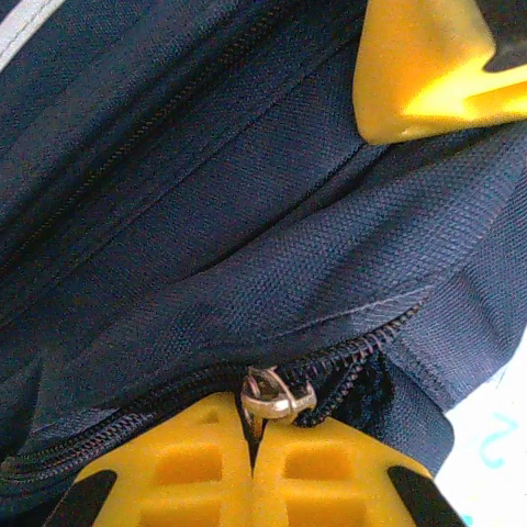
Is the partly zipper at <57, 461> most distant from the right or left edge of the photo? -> right
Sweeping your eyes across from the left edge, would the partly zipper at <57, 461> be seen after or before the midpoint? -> before
